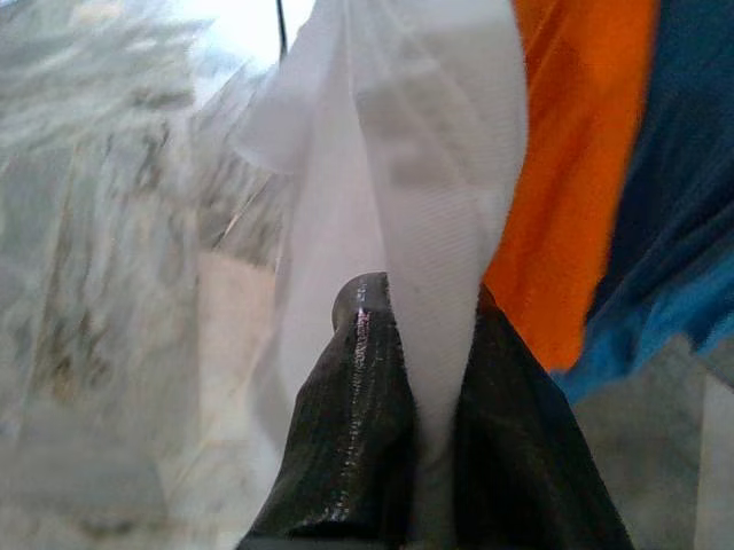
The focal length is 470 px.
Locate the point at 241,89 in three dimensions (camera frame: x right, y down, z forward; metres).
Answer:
(-0.338, -0.481, 1.240)

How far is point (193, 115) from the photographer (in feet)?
3.885

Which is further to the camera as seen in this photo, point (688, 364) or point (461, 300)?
point (688, 364)

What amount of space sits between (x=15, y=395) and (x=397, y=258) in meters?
0.973

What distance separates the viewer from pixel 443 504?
0.061m

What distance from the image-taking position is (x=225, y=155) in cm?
109.6

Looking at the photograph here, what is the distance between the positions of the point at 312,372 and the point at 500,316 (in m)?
0.028

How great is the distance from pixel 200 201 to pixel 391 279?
1031mm

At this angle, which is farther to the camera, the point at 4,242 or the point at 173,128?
the point at 173,128

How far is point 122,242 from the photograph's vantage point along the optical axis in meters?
0.957

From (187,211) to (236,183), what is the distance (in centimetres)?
12.4

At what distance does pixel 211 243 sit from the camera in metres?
0.949

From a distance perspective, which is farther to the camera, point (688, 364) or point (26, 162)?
point (26, 162)

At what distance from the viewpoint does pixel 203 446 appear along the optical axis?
2.407ft

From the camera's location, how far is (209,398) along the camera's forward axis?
2.541 ft

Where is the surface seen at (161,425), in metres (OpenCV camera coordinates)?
(-0.337, 0.255, 0.753)

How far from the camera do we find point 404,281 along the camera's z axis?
0.210 feet

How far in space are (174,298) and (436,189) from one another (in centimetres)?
90.1

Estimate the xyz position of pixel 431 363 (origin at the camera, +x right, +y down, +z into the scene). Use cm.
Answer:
(0.8, 1.2, 6.1)

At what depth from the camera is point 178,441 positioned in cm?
73.8

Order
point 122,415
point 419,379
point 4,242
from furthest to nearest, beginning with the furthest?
1. point 4,242
2. point 122,415
3. point 419,379

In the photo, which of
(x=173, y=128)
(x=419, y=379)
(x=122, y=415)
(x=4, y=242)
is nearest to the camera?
(x=419, y=379)

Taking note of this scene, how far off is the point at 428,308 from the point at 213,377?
801mm
